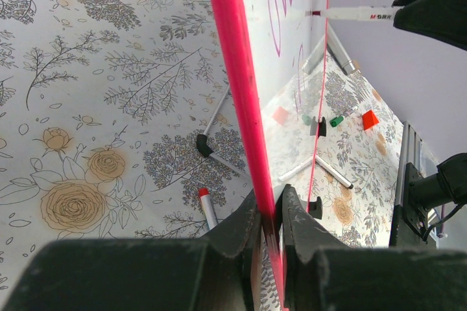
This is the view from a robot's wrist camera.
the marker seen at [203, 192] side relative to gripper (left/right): left
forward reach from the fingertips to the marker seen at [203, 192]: 0.065 m
